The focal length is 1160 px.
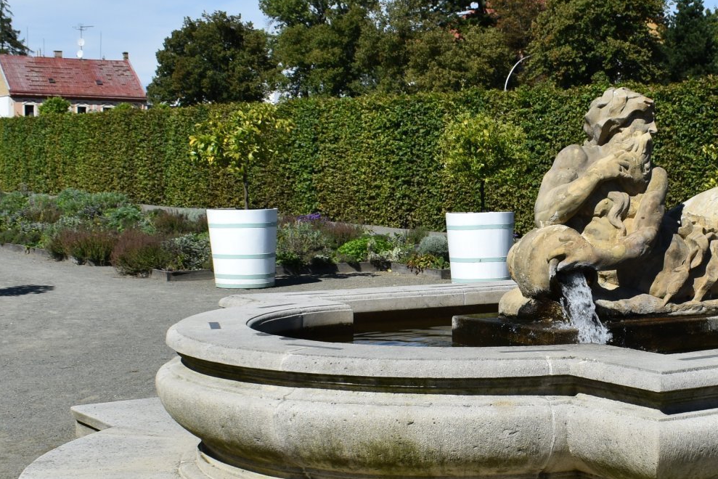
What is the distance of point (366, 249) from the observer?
19.3 metres

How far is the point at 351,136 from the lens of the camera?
91.2 feet

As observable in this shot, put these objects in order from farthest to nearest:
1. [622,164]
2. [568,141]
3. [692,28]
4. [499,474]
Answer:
[692,28]
[568,141]
[622,164]
[499,474]

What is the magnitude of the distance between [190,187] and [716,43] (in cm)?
2850

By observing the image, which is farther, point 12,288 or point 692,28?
point 692,28

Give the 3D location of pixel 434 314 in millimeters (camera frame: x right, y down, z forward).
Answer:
(532, 526, 8143)

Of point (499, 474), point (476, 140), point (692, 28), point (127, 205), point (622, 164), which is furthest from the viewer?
point (692, 28)

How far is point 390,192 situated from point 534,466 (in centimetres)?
2191

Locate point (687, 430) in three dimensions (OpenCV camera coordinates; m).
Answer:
(1.28, 0.75, 4.40)

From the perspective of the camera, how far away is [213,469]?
5.83 meters

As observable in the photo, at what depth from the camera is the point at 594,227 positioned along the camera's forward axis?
6.27 m

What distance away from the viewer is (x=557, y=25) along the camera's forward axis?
40820 millimetres

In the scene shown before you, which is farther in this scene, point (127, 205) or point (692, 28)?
point (692, 28)

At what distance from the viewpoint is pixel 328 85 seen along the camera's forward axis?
7092cm

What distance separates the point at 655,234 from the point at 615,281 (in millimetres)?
348

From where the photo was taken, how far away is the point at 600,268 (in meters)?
6.13

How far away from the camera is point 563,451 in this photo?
15.8ft

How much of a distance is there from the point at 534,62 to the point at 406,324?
3699 centimetres

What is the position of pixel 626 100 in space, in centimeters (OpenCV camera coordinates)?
(150, -78, 642)

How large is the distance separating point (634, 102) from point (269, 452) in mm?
2849

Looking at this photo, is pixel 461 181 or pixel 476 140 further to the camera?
pixel 461 181

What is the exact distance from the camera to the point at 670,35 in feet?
168

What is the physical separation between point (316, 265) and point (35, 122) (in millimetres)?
25838
